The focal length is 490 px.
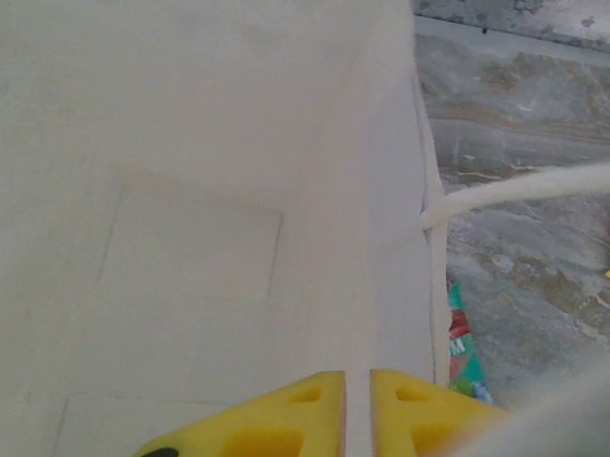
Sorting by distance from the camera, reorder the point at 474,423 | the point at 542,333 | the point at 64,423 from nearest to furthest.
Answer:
1. the point at 474,423
2. the point at 64,423
3. the point at 542,333

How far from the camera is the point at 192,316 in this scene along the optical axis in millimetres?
350

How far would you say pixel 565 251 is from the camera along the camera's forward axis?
0.371m

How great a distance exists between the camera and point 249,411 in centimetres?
7.5

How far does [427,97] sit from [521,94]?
0.275ft

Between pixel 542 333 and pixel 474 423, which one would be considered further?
pixel 542 333

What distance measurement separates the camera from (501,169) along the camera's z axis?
38.5cm

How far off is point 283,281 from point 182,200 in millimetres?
101

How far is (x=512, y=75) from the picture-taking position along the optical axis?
0.405 m

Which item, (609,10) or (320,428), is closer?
(320,428)

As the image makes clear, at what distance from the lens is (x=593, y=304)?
1.187 feet

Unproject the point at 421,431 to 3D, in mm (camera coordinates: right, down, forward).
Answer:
(16, 29, 69)

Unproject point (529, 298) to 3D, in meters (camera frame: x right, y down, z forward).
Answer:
(0.170, 0.053, 0.361)

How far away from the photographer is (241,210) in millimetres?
368

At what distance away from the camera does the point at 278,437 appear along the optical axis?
72 millimetres

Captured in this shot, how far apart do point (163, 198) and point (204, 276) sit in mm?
65

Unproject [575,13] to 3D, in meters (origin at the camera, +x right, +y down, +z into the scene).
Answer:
(0.233, -0.186, 0.397)

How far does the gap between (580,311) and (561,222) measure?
70 mm

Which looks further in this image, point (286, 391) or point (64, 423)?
point (64, 423)

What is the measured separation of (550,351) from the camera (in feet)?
1.158

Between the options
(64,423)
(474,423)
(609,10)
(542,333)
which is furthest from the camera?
(609,10)

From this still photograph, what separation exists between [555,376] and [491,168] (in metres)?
0.165

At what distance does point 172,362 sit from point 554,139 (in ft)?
1.128
